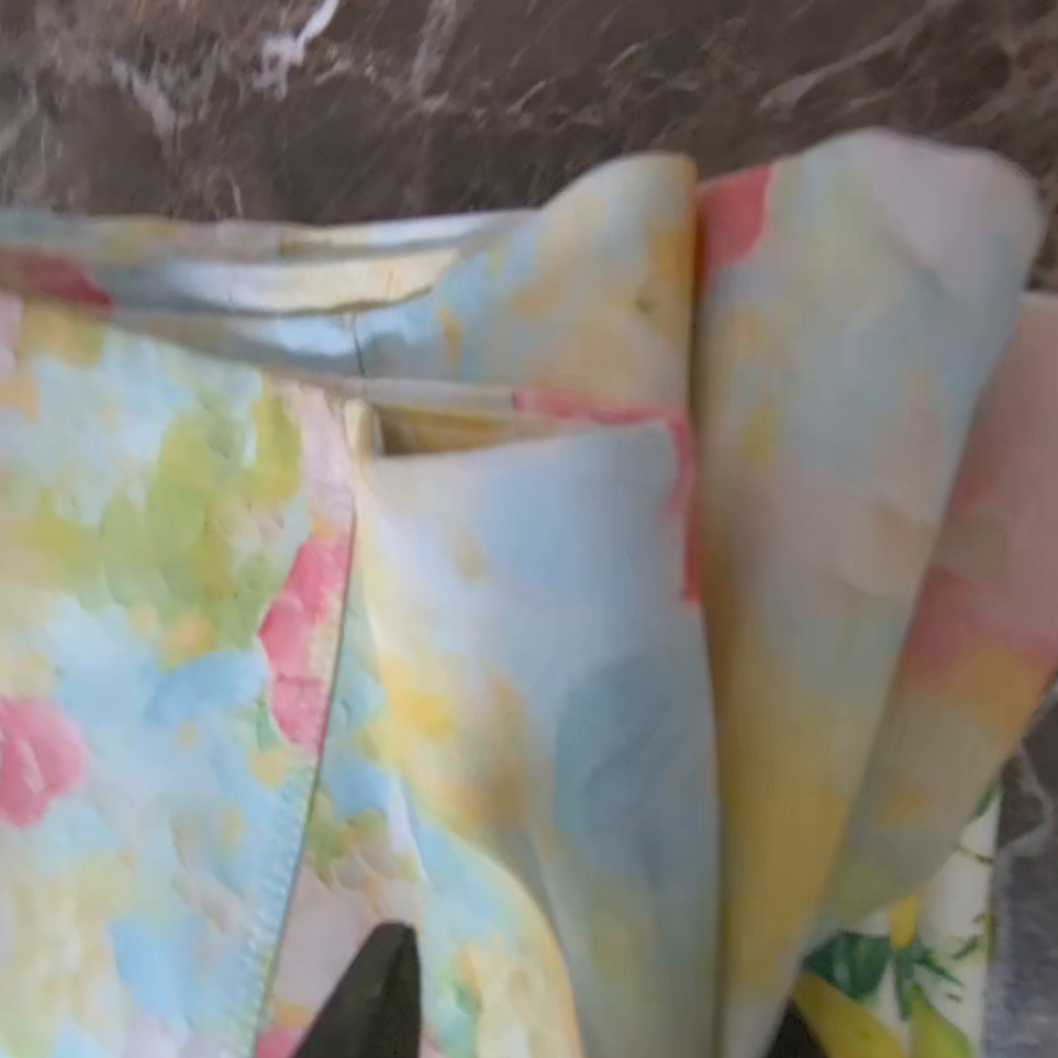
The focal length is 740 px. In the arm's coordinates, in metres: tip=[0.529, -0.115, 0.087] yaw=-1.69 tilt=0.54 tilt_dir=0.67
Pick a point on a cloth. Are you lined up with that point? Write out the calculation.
Cloth: at (362, 711)
Where the gripper would land: (674, 758)
Gap right in the picture ≈ -0.044 m
Gap up in the picture ≈ 0.018 m
Picture right, in the arm's axes = (cos(yaw), sin(yaw)) = (cos(-1.69), sin(-1.69)) = (-0.119, -0.993)
Picture up, in the arm's axes = (-sin(yaw), cos(yaw)) = (0.993, -0.119)
Move = gap right · picture right + gap up · picture up = -0.044 · (-0.119, -0.993) + 0.018 · (0.993, -0.119) = (0.023, 0.042) m
Goal = tip + move = (0.529, -0.115) + (0.023, 0.042) = (0.552, -0.073) m
Length of the move = √(0.023² + 0.042²) = 0.048 m
Lined up (within 0.02 m)? 0.048 ≥ 0.02, so no
